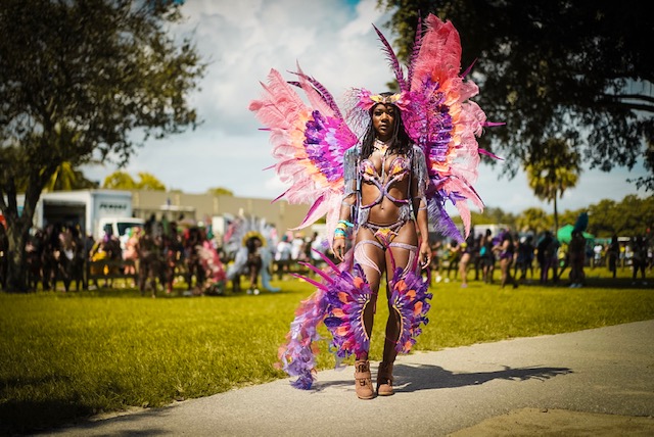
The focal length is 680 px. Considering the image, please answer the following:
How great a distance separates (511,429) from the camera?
13.8ft

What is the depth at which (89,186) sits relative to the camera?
68.6 meters

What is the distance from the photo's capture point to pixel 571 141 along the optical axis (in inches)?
940

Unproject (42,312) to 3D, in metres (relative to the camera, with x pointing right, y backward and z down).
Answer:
(-5.91, -14.17, 1.96)

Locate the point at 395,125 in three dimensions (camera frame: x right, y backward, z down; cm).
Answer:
(59, -582, -80)

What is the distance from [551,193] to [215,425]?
6113cm

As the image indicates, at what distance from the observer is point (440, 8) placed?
70.2ft

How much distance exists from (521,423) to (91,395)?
338 centimetres

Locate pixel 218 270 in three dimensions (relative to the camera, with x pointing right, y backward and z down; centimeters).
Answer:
(-319, -1997, 151)

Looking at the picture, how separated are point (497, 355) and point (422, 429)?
3.35m

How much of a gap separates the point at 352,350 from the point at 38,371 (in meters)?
3.49

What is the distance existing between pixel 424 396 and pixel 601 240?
56138mm

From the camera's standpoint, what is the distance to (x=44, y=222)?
3353cm

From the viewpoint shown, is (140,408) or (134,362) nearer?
(140,408)

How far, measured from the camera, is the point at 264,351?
796cm

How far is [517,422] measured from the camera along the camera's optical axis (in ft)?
14.4

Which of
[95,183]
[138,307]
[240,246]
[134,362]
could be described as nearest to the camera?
[134,362]

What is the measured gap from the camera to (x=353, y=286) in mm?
5512

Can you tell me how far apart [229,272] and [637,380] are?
16.3 metres

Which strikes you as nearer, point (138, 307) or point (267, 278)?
point (138, 307)

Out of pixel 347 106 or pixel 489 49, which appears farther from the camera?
pixel 489 49

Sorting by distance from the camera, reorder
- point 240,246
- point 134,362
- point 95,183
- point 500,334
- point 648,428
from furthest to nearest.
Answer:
point 95,183 → point 240,246 → point 500,334 → point 134,362 → point 648,428

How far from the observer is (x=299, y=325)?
5816mm
